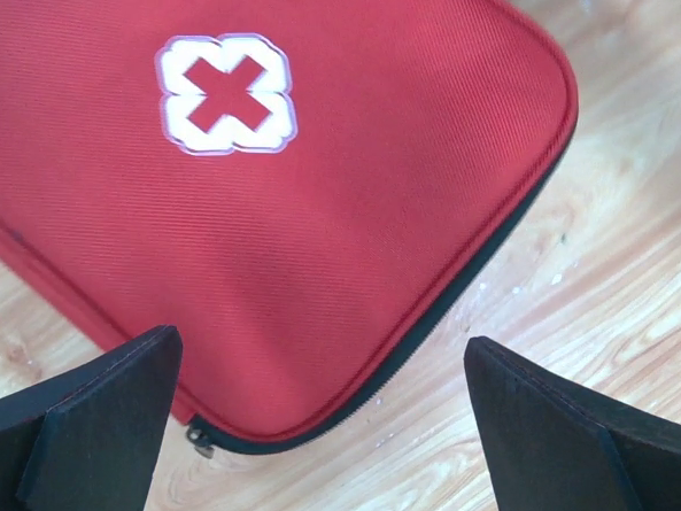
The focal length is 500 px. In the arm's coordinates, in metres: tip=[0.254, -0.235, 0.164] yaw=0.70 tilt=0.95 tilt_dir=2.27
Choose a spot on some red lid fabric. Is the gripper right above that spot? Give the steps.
Red lid fabric: at (238, 169)
Spot straight below the gripper: (323, 335)
Gap right in the picture ≈ -0.036 m
Gap up in the picture ≈ 0.069 m
Picture right, in the arm's axes = (cos(yaw), sin(yaw)) = (cos(0.70), sin(0.70)) = (0.765, 0.644)
Picture up, in the arm's axes = (-sin(yaw), cos(yaw)) = (-0.644, 0.765)
Move = gap right · picture right + gap up · picture up = -0.036 · (0.765, 0.644) + 0.069 · (-0.644, 0.765) = (-0.072, 0.030) m
New position = tip + move = (0.254, -0.235) + (-0.072, 0.030) = (0.182, -0.205) m
Distance to move = √((-0.072)² + 0.030²) = 0.078 m
Lined up (within 0.02 m)? 0.078 ≥ 0.02, so no
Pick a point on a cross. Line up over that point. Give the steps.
Cross: at (224, 86)
Spot straight below the gripper: (323, 335)
Gap right in the picture ≈ -0.043 m
Gap up in the picture ≈ 0.104 m
Picture right, in the arm's axes = (cos(yaw), sin(yaw)) = (cos(0.70), sin(0.70)) = (0.765, 0.644)
Picture up, in the arm's axes = (-sin(yaw), cos(yaw)) = (-0.644, 0.765)
Move = gap right · picture right + gap up · picture up = -0.043 · (0.765, 0.644) + 0.104 · (-0.644, 0.765) = (-0.100, 0.052) m
New position = tip + move = (0.254, -0.235) + (-0.100, 0.052) = (0.154, -0.183) m
Distance to move = √((-0.100)² + 0.052²) = 0.113 m
Lined up to begin with (within 0.02 m)? 0.113 ≥ 0.02, so no
